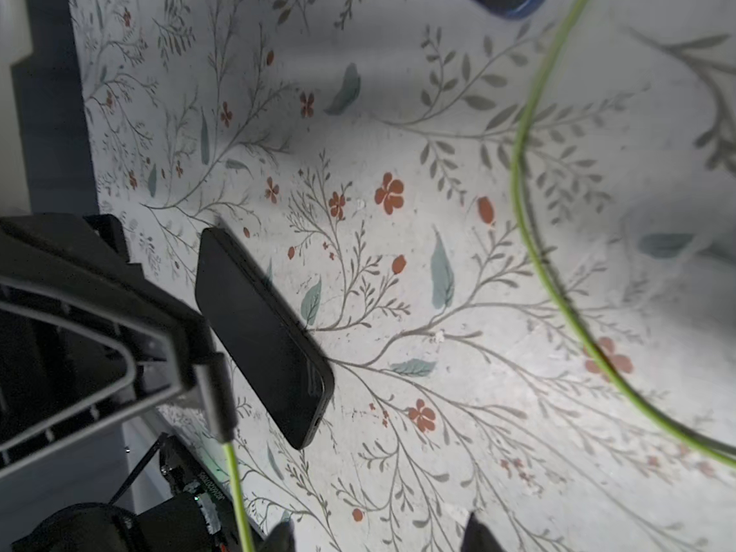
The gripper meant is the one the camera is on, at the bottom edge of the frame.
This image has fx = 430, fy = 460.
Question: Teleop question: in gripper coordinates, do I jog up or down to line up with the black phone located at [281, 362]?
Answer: down

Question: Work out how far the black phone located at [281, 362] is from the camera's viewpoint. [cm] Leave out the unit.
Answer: 26.5

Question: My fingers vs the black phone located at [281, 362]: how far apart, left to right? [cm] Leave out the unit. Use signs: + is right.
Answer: -6.5

